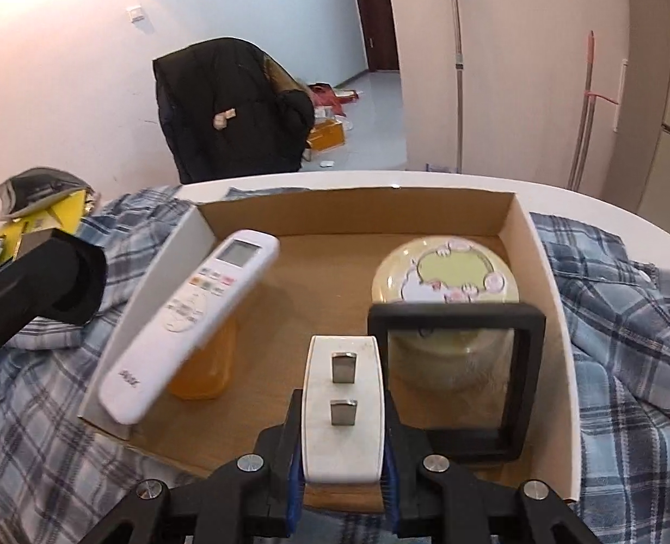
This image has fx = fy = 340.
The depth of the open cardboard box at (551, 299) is 13.7 centimetres.
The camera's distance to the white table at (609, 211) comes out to 24.1 centimetres.
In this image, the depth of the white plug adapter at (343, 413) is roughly 8.0 centimetres.
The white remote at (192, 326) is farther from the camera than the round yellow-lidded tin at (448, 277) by 2.2 centimetres.
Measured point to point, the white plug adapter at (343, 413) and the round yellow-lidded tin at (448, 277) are 8.7 centimetres apart.
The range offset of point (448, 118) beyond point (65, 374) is 106.9 centimetres.
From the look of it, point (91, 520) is 12.0 centimetres from the camera.
